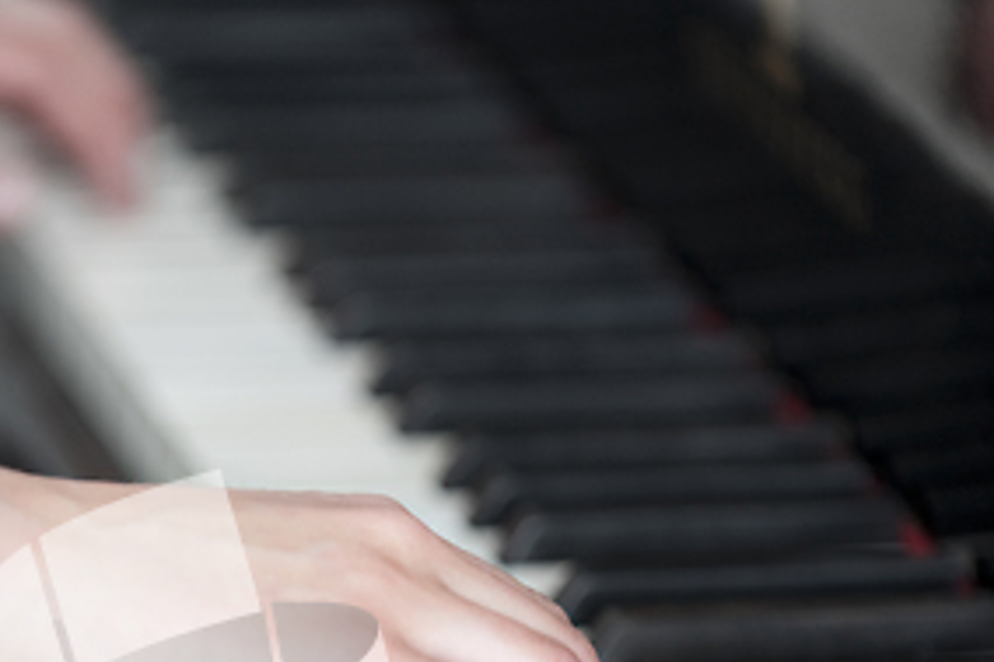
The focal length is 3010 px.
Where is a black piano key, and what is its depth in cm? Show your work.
Location: (761, 579)
Opposite edges: (558, 593), (971, 569)
Size in pixels = √((971 − 558)² + (593 − 569)²) = 414 px
True size ≈ 8.7 cm
Distance from the camera = focal length × true size ÷ size in pixels = 3010 × 8.7 ÷ 414 = 63.3 cm
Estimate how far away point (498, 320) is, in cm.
73.5
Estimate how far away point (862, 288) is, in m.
0.657
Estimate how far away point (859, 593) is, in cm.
63.1
